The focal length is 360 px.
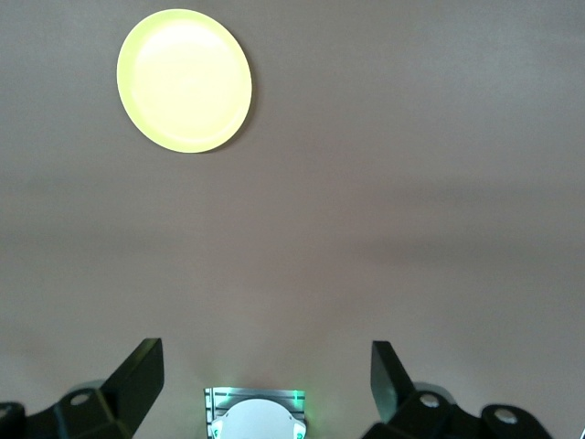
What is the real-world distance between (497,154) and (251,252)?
0.415 m

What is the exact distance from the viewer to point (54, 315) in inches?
25.12

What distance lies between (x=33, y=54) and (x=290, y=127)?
0.371m

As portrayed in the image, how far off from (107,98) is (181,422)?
635 mm

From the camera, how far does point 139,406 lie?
127 millimetres

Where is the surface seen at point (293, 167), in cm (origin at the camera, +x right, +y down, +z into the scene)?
(-0.1, -8.1, 54.4)

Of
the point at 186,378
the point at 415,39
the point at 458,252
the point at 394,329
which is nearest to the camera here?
the point at 415,39

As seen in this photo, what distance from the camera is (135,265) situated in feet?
1.978

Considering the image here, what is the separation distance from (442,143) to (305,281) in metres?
0.311

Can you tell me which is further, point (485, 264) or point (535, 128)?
point (485, 264)

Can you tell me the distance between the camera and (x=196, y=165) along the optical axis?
543 mm

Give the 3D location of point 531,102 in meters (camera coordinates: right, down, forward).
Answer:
(0.344, -0.171, 0.509)

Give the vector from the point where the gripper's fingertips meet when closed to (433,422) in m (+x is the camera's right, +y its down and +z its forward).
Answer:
(0.049, -0.005, -0.068)

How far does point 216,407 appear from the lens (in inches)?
28.05

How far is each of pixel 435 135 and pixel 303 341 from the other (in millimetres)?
422

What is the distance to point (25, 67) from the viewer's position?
0.494 meters

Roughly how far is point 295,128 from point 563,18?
1.270 ft

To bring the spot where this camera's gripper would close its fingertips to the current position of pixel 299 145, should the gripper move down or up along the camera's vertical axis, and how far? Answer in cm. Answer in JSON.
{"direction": "up", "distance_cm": 17.2}

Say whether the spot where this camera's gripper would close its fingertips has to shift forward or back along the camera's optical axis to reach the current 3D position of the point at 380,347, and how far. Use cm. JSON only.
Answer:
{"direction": "back", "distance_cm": 2.4}

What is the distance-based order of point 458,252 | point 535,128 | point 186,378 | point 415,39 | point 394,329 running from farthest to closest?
point 186,378
point 394,329
point 458,252
point 535,128
point 415,39

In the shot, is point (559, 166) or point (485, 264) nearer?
point (559, 166)

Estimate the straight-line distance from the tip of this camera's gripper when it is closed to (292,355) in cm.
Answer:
53.9

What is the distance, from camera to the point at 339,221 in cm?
57.3

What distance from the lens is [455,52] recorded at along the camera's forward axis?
486 millimetres

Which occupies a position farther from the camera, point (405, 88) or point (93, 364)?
point (93, 364)

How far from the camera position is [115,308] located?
2.076 feet

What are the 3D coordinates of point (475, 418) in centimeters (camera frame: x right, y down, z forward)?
(5.4, 5.9, 10.5)
